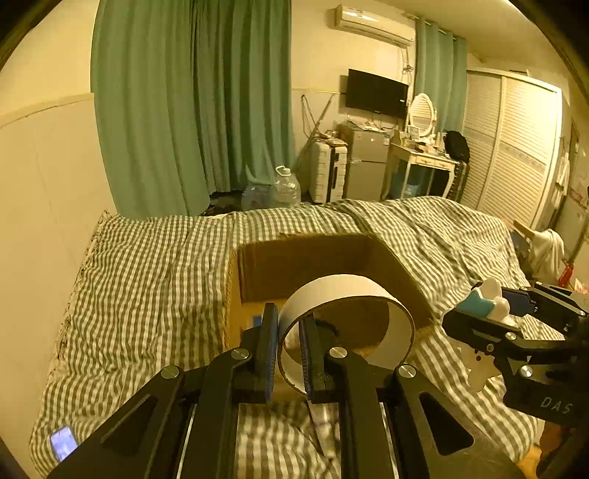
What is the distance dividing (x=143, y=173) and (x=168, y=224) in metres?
0.634

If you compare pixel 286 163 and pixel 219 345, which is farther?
pixel 286 163

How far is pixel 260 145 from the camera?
2.071m

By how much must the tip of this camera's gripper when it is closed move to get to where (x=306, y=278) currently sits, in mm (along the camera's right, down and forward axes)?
(42, 16, 319)

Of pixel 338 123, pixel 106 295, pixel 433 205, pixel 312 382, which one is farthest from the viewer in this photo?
pixel 338 123

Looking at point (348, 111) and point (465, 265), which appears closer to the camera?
point (465, 265)

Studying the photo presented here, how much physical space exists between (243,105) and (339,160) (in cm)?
108.1

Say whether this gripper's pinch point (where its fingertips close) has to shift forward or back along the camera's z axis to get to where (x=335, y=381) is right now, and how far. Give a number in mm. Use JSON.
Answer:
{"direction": "back", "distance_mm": 60}

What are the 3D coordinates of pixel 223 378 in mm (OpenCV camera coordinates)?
(-22, 44, 68)

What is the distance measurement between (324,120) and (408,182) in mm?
1144

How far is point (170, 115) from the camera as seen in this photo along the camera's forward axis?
1.225 metres

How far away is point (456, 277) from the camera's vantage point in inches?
19.01

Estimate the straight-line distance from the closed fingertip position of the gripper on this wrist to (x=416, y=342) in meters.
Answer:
0.228

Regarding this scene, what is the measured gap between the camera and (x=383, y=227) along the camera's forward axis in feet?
2.093

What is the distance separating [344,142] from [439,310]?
182.7cm

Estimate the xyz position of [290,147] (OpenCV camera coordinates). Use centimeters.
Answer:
(4.5, -106.2, 212.9)

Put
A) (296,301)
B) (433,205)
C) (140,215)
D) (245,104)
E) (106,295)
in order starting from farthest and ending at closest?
(245,104) → (140,215) → (433,205) → (106,295) → (296,301)

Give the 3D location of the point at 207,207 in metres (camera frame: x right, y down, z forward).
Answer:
(-0.777, -0.440, 2.127)

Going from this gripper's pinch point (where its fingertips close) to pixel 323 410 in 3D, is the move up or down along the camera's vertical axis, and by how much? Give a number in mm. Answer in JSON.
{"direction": "down", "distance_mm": 216}

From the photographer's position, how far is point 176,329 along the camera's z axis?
15.09 inches

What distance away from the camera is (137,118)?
32.75 inches

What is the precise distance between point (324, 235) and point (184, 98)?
185.4 centimetres

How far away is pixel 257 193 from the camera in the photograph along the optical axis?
1951mm

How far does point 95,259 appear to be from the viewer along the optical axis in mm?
473

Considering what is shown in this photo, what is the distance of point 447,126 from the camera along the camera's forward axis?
6.488ft

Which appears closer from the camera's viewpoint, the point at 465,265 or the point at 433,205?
the point at 465,265

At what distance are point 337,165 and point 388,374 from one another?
2066 mm
